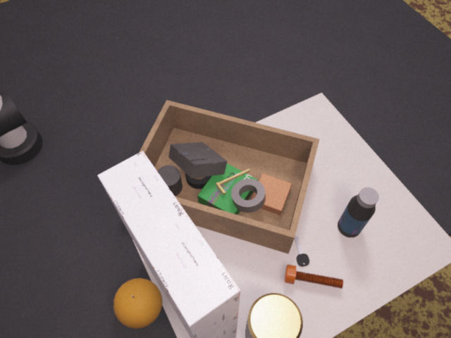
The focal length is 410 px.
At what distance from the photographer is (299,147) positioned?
29.91 inches

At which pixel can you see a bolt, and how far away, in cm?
(310, 277), 65.8 cm

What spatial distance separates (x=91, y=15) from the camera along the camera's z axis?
1035 millimetres

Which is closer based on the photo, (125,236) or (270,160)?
(125,236)

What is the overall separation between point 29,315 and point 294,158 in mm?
537

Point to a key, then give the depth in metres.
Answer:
(301,255), 0.696 metres

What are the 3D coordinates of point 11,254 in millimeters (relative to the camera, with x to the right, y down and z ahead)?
(-373, 149, 708)

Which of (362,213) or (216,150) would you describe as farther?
(216,150)

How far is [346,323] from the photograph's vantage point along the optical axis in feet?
2.107

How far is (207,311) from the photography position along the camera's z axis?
0.374 m

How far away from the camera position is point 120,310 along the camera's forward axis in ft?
1.968

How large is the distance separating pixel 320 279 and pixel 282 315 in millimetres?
137

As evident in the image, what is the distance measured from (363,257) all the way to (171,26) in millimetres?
703

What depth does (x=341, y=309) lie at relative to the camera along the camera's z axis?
0.653 metres

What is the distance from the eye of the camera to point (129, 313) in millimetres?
595

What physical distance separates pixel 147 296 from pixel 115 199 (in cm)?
23.3

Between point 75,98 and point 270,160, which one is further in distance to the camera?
point 75,98

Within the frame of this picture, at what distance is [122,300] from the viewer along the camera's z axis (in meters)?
0.601

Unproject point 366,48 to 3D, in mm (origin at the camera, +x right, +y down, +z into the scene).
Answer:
(336, -287, 966)
